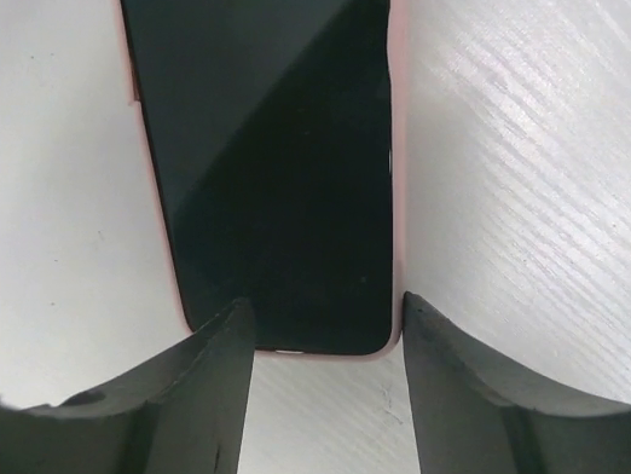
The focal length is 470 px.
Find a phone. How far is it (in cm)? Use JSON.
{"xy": [259, 47], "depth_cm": 11.9}
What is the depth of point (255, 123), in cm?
12.7
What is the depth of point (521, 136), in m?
0.131
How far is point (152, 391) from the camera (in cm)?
7.6
